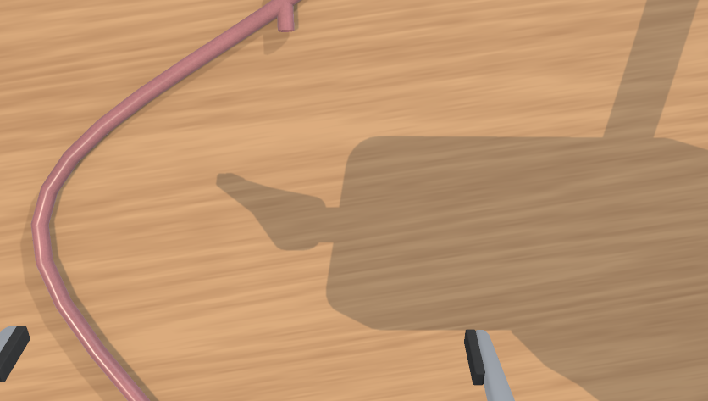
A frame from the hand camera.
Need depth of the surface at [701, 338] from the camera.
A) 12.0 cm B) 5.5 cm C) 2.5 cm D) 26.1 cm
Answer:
D) 26.1 cm
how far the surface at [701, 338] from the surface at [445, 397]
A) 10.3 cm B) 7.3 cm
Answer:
A) 10.3 cm
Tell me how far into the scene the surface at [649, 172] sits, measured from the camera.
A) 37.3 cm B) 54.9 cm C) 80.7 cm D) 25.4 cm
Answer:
D) 25.4 cm
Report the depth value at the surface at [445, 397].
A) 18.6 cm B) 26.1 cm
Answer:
B) 26.1 cm
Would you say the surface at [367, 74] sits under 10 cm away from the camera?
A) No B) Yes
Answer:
A) No
